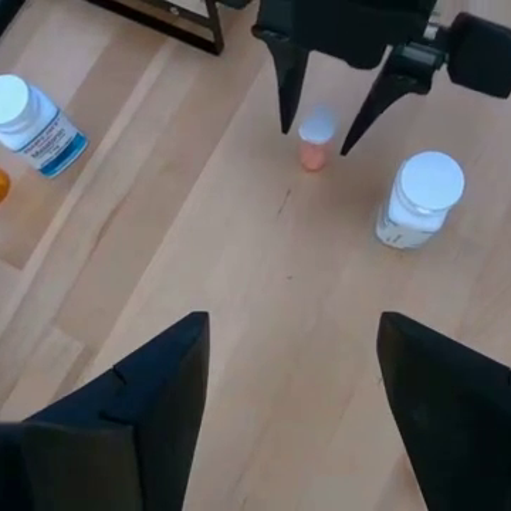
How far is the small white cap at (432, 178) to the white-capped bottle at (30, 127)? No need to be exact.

Approximately 28 cm.

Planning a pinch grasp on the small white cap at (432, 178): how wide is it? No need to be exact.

Something like 4 cm.

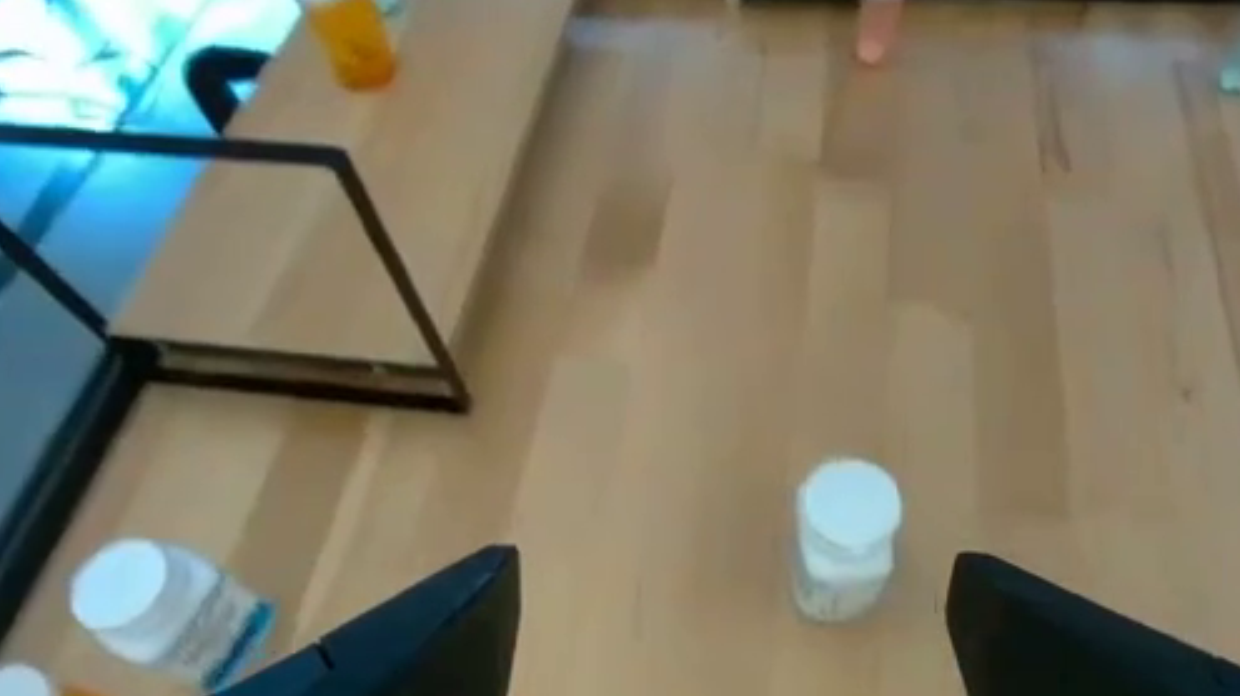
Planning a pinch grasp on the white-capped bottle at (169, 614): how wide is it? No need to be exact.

Something like 5 cm.

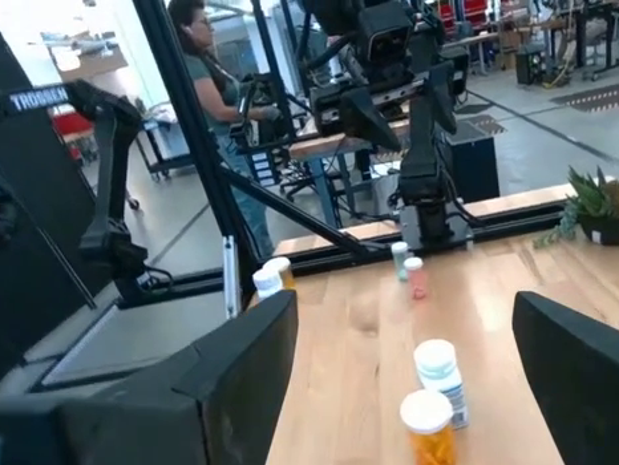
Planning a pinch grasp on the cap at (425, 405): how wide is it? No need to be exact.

Something like 5 cm.

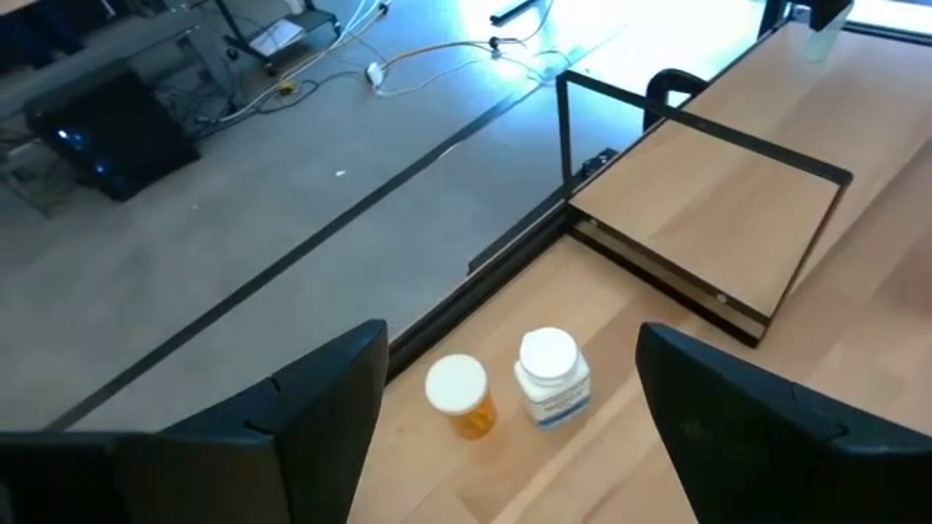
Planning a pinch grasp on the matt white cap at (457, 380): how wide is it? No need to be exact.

Something like 4 cm.

